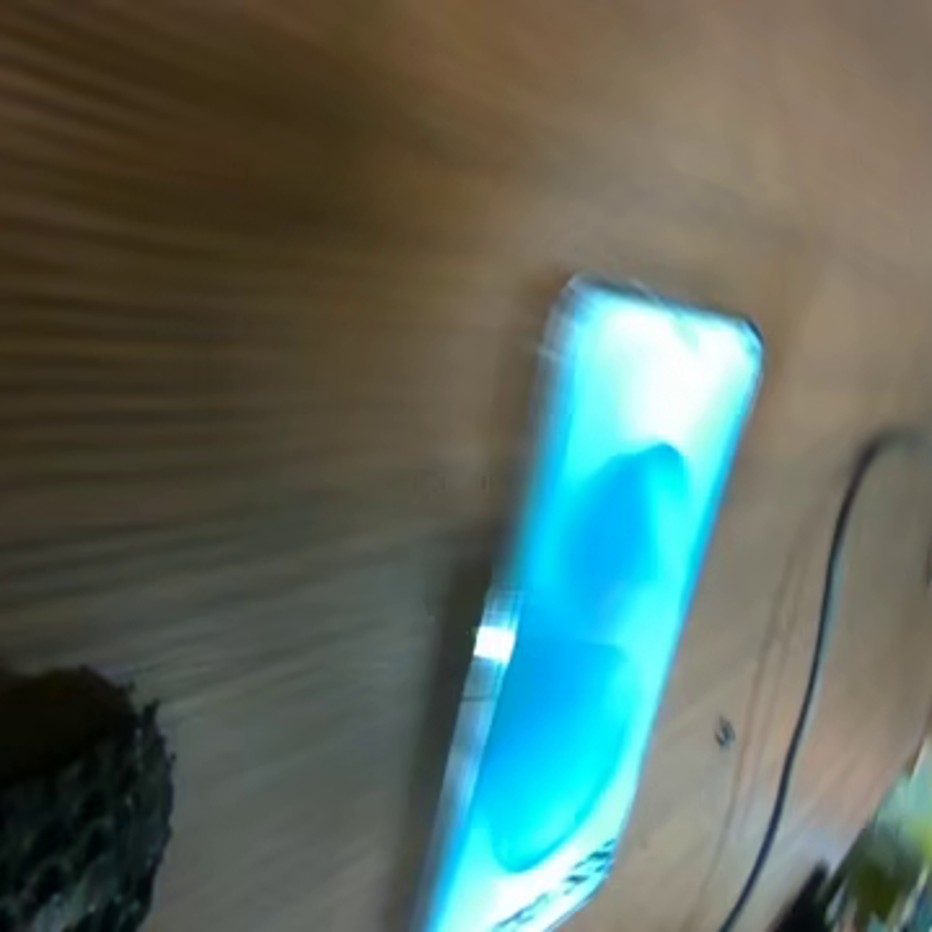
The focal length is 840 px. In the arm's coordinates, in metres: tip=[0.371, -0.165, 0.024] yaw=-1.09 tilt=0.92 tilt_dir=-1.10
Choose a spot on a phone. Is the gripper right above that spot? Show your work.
Phone: at (653, 361)
Where the gripper would land: (341, 629)
Offset right in the picture ≈ 0.070 m
Offset up in the picture ≈ 0.022 m
Picture right, in the arm's axes = (cos(yaw), sin(yaw)) = (cos(-1.09), sin(-1.09)) = (0.462, -0.887)
Picture up, in the arm's axes = (-sin(yaw), cos(yaw)) = (0.887, 0.462)
Move = offset right * picture right + offset up * picture up = 0.070 * (0.462, -0.887) + 0.022 * (0.887, 0.462) = (0.052, -0.052) m
Target = tip + move = (0.371, -0.165) + (0.052, -0.052) = (0.423, -0.217) m
Distance to move = sqrt(0.052^2 + (-0.052)^2) = 0.074 m
Lined up (within 0.02 m)? 0.074 >= 0.02, so no
